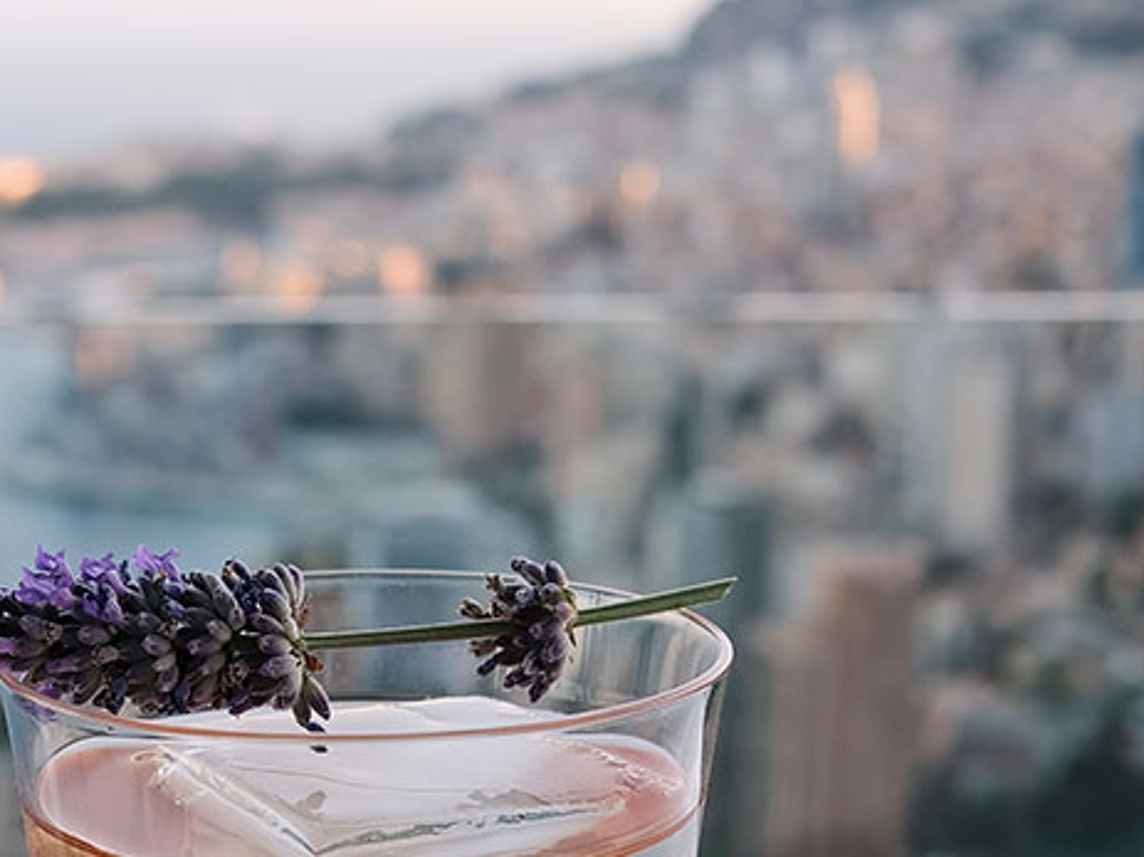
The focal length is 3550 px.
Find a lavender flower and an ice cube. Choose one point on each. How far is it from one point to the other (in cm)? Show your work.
Lavender flower: at (231, 635), depth ~ 42.8 cm
Ice cube: at (401, 789), depth ~ 42.7 cm
Offset in the image plane ~ 2.8 cm
Depth offset = 42.8 - 42.7 = 0.1 cm
Distance = sqrt(offset in the image plane**2 + depth offset**2) = sqrt(2.8**2 + 0.1**2) = 2.8 cm
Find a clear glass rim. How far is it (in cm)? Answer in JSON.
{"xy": [413, 732], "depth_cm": 41.9}
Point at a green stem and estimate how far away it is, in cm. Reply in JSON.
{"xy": [487, 623], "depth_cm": 44.2}
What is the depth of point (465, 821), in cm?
43.2
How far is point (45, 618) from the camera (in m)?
0.436
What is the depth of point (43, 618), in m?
0.436
